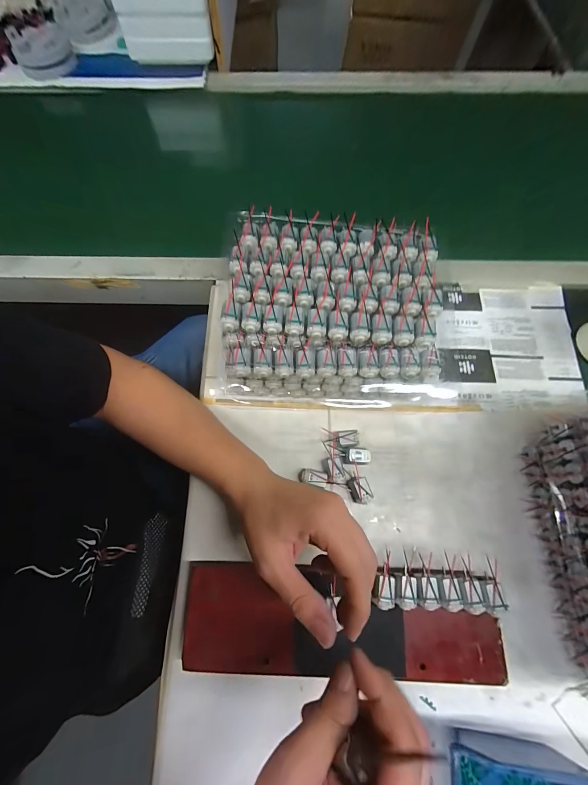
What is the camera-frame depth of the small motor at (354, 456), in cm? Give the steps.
Edge pixels: (342, 456), (371, 457)
True size across the view ≈ 3.3 cm
Size in the image = √((371 − 342)² + (457 − 456)²) = 29 px
Focal length ≈ 300 px
Distance = focal length × true size ÷ size in the image = 300 × 3.3 ÷ 29 = 34.1 cm
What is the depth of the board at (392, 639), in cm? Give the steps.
Edge pixels: (184, 614), (500, 628)
True size across the view ≈ 30.5 cm
Size in the image = √((500 − 184)² + (628 − 614)²) = 316 px
Distance = focal length × true size ÷ size in the image = 300 × 30.5 ÷ 316 = 29.0 cm
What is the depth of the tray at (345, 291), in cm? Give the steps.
Edge pixels: (222, 307), (442, 307)
True size across the view ≈ 26.1 cm
Size in the image = 442 − 222 = 220 px
Distance = focal length × true size ÷ size in the image = 300 × 26.1 ÷ 220 = 35.6 cm
